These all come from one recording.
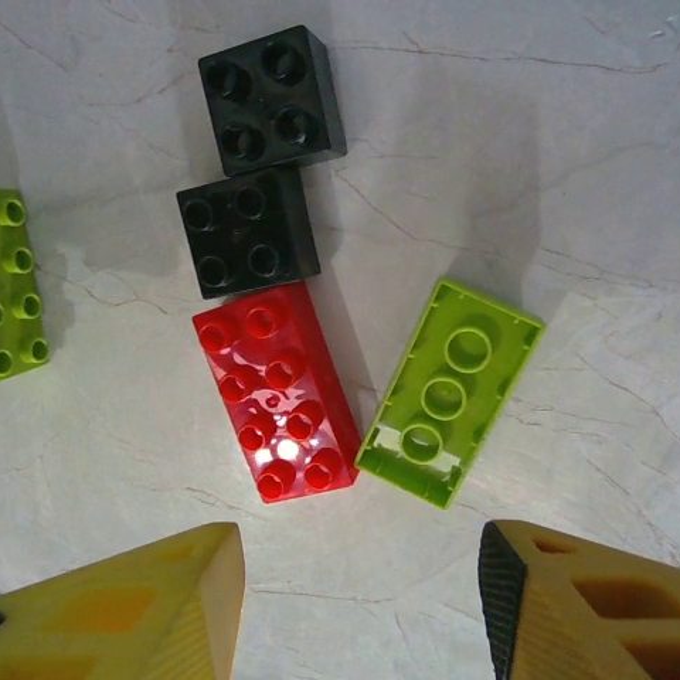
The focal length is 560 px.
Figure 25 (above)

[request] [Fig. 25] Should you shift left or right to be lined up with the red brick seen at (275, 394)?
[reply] left
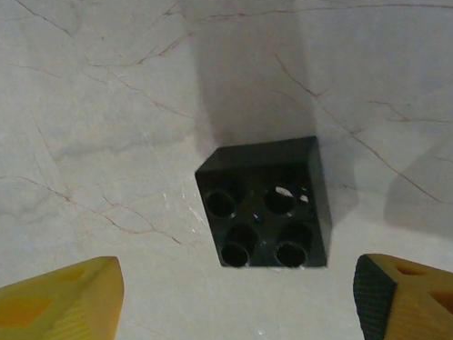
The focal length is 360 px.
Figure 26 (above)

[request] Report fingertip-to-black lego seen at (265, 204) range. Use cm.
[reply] 2.0 centimeters
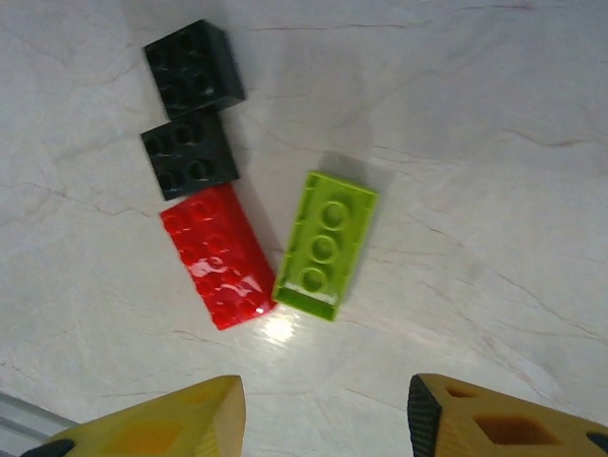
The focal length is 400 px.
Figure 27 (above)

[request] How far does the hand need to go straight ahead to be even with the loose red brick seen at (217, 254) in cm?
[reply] 9.3 centimeters
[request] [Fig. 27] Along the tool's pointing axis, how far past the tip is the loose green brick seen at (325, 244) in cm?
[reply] 9.5 centimeters
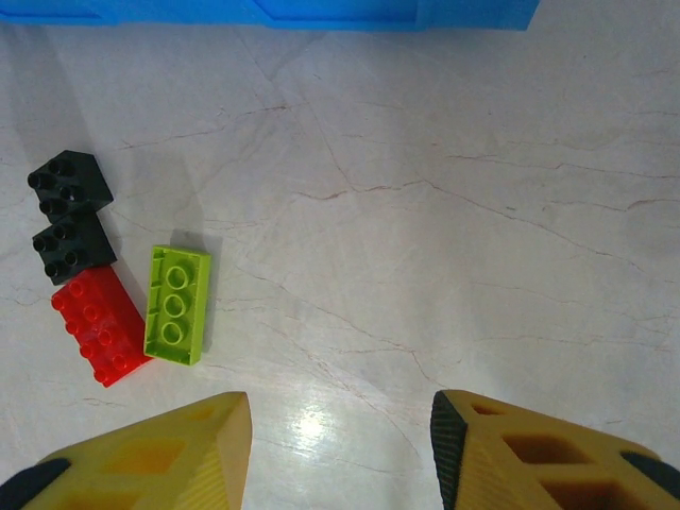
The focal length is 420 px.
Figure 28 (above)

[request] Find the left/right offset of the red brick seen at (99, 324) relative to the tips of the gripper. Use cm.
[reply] 13.6 centimeters to the left
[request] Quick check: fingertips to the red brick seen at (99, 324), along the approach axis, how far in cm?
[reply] 12.6 centimeters
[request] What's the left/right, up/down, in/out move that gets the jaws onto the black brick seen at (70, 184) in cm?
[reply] 15.1 centimeters to the left, 0.6 centimeters up and 15.8 centimeters forward
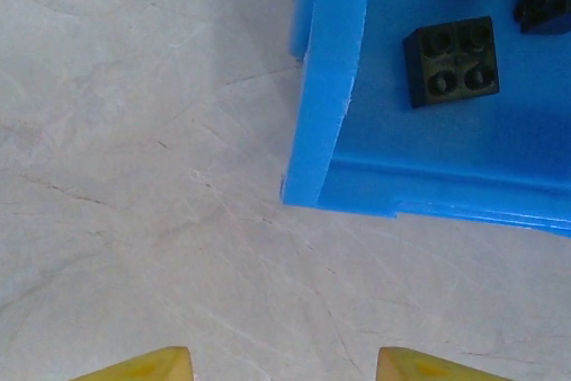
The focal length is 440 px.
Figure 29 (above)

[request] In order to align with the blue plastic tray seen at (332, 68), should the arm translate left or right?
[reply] right
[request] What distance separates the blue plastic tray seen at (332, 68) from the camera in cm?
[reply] 9.6 centimeters
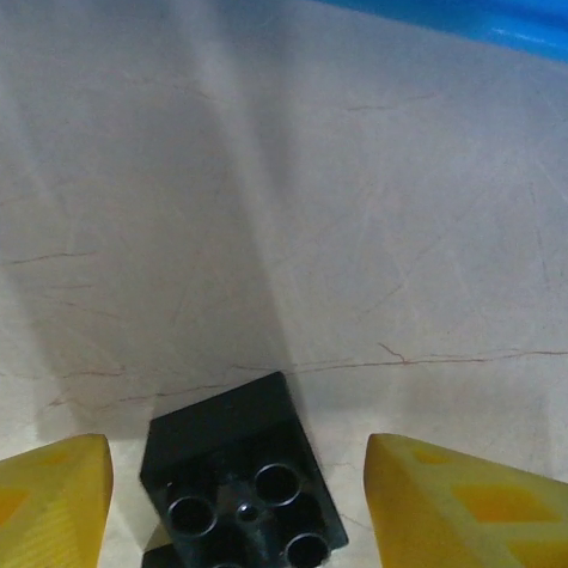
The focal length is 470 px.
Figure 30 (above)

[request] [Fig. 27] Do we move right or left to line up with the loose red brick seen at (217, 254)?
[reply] left
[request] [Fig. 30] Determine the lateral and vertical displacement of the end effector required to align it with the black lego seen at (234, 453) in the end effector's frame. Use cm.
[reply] 0.1 centimeters to the left and 0.8 centimeters up
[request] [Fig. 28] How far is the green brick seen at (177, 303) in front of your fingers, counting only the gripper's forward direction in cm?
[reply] 13.2 centimeters
